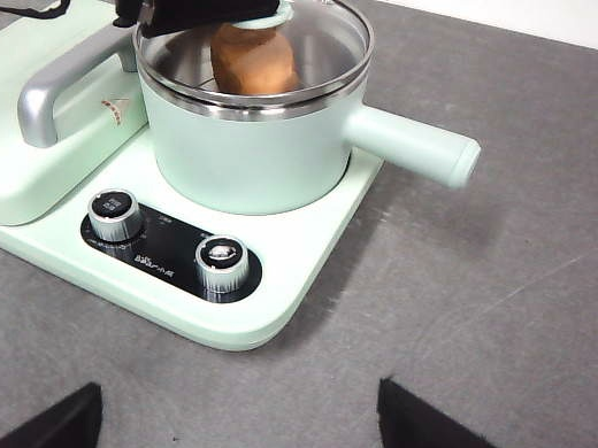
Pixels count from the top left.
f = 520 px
Counting only the direction the gripper points, the lid located at (254,60) is ahead of the jaw tips by 27 centimeters.
Aiming the tool tip at the lid located at (254,60) without moving forward requires 1 centimeter to the right and 8 centimeters up.
